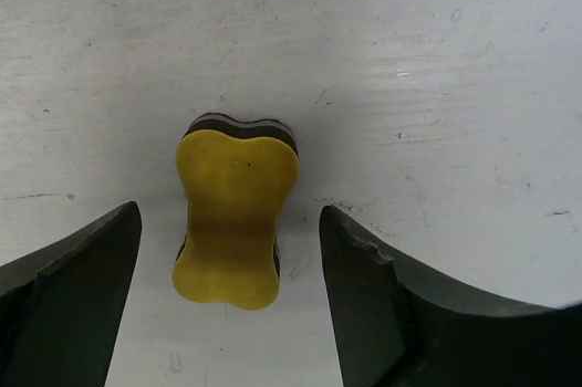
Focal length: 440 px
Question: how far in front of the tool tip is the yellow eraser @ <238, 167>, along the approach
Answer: 0.3 in

